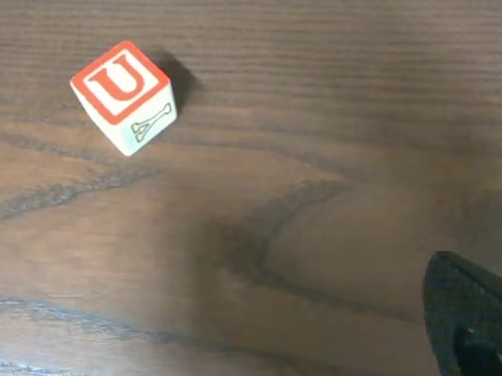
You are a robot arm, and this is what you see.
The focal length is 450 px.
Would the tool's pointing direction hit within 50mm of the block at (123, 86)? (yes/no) Yes
